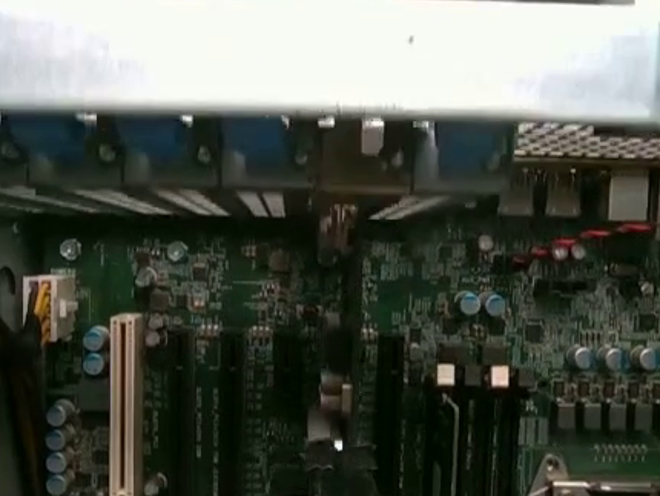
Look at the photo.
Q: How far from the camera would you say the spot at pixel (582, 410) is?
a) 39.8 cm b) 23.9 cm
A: b
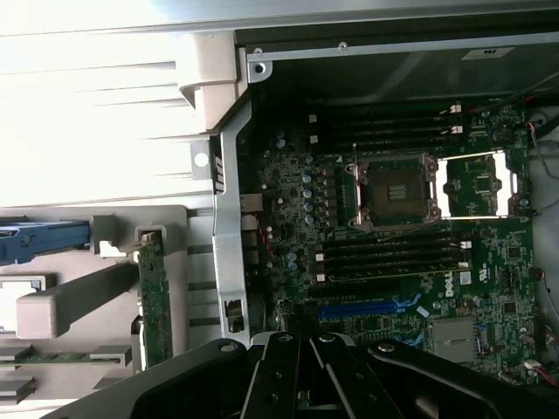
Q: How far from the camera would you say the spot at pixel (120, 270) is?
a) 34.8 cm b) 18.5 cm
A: a
